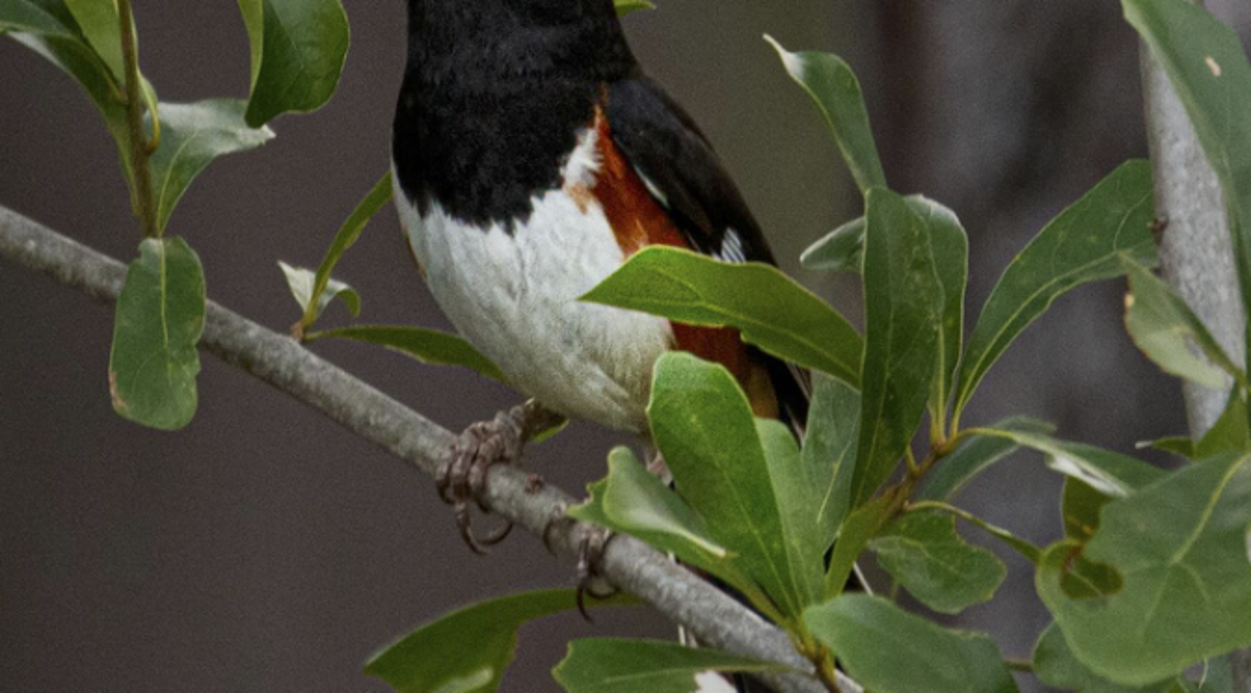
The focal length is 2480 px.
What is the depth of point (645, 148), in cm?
68.3
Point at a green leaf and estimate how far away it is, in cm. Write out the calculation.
Location: (896, 338)
Edges: (862, 502), (903, 203)
Apparent size = √((903 − 862)² + (502 − 203)²) = 302 px
Physical size ≈ 6.0 cm
Distance = focal length × physical size ÷ apparent size = 2480 × 6.0 ÷ 302 = 49.3 cm
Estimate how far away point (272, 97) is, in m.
0.58
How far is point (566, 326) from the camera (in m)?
0.67
